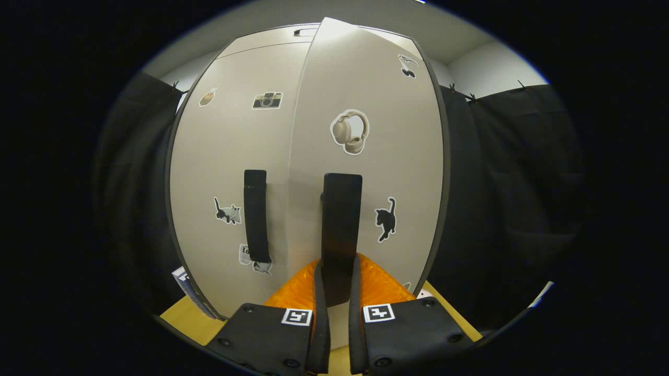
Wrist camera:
dist point column 314, row 134 to point column 300, row 149?
[A] 0.024m
[B] 0.013m
[A]
How much is the distance from point column 422, row 152 to point column 396, row 108?
[A] 0.074m
[B] 0.146m
[A]
depth of point column 300, row 149
[A] 0.312m
[B] 0.167m
[C] 0.090m
[D] 0.582m
[B]
If I'm looking through this camera, how far away is point column 283, row 253?
[A] 0.985m
[B] 0.185m
[C] 0.564m
[D] 0.323m
[B]
Which of point column 280, row 298 or point column 396, row 108 is the shorter distance from the camera?
[A] point column 396, row 108
[B] point column 280, row 298
[B]
What's the range from the camera to point column 422, row 152?
[A] 0.679m
[B] 0.364m
[C] 0.195m
[C]
